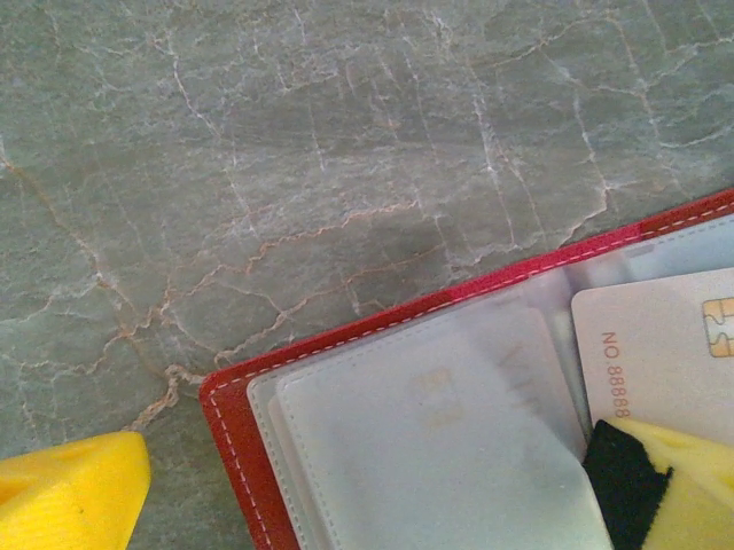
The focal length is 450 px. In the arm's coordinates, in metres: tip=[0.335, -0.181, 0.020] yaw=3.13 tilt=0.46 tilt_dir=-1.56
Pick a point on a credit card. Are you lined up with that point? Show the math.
Credit card: pixel (654, 355)
Spot straight below the gripper: (367, 442)
Offset right in the picture ≈ 0.057 m
Offset up in the picture ≈ 0.018 m
Picture right, in the arm's axes = (cos(yaw), sin(yaw)) = (cos(3.13), sin(3.13)) = (-1.000, 0.012)
Picture up, in the arm's axes = (-sin(yaw), cos(yaw)) = (-0.012, -1.000)
Move = offset right × picture right + offset up × picture up = 0.057 × (-1.000, 0.012) + 0.018 × (-0.012, -1.000) = (-0.057, -0.017) m
New position = tip + move = (0.335, -0.181) + (-0.057, -0.017) = (0.278, -0.198) m
Length of the move = √((-0.057)² + (-0.017)²) = 0.059 m
Lined up (within 0.02 m)? 0.059 ≥ 0.02, so no
